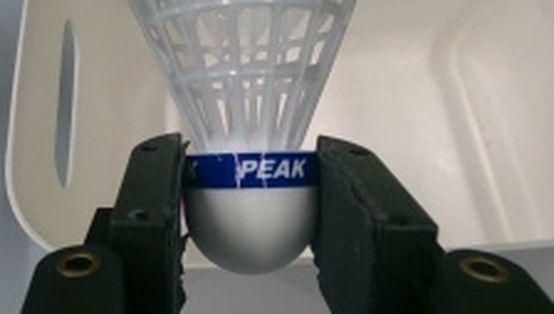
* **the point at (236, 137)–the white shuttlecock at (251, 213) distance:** 0.5 inches
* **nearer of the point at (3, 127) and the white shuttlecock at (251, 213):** the white shuttlecock at (251, 213)
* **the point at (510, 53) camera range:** 13.4 inches
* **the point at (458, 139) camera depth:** 13.7 inches
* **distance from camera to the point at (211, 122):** 3.5 inches
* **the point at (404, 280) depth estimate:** 3.0 inches
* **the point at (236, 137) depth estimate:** 3.5 inches
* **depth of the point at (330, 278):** 3.5 inches
